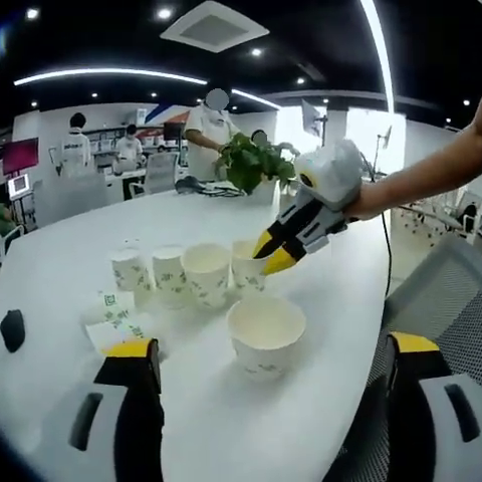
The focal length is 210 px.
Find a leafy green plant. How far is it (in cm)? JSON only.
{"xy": [249, 163], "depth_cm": 78.8}
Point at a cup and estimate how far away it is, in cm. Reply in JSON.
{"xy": [267, 325], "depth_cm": 19.1}
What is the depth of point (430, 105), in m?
2.96
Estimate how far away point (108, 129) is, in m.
3.40
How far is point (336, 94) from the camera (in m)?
4.20
